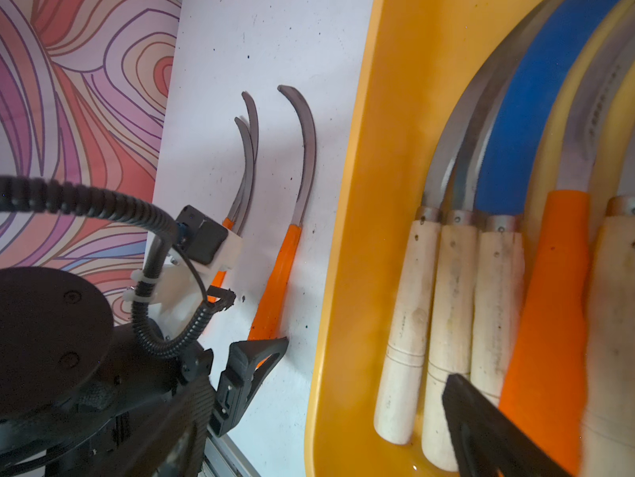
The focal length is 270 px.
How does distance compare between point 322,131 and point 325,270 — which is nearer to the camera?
point 325,270

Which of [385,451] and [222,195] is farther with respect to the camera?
[222,195]

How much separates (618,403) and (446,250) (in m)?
0.090

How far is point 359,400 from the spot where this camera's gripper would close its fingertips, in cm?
9.7

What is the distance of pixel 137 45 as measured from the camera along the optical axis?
0.597m

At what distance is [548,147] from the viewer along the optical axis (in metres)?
0.143

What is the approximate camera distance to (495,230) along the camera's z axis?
141mm

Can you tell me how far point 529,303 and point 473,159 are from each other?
0.279 feet

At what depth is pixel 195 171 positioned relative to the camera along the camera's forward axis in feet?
1.566

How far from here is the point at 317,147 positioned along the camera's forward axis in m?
0.277

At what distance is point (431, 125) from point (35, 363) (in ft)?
0.808

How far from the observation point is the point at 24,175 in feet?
1.655

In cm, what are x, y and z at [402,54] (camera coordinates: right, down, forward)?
(5.3, -10.7, 16.3)

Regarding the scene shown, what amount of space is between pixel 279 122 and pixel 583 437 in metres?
0.342

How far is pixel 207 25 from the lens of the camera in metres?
0.511

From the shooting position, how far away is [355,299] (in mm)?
167

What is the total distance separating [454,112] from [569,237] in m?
0.101

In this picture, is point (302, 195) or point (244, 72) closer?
point (302, 195)

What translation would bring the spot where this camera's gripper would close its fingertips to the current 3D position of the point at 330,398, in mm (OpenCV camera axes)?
(2, 39, 66)

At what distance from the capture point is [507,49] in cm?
15.9

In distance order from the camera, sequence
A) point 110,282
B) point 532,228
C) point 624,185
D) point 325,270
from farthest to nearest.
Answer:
point 110,282 > point 325,270 > point 532,228 > point 624,185

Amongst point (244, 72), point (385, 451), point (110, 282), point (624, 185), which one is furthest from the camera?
point (110, 282)

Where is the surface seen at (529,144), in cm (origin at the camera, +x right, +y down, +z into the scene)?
(11.9, -4.9, 14.3)

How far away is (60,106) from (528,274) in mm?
756

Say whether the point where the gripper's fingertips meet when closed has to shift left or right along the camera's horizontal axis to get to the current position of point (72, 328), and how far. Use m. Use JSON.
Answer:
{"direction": "left", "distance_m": 0.120}

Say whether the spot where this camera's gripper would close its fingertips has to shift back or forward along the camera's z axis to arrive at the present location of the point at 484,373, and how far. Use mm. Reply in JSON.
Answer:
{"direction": "forward", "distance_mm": 40}

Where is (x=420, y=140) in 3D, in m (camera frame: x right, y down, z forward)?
(0.073, -0.065, 0.184)
